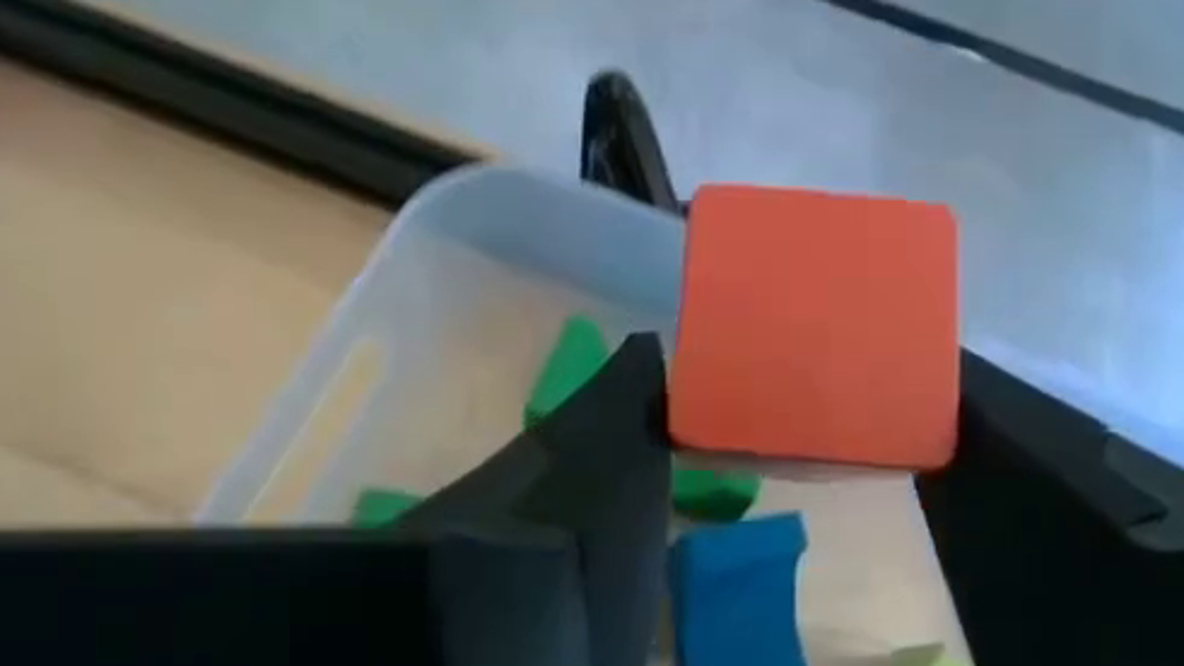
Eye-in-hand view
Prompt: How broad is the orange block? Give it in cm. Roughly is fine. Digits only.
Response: 3

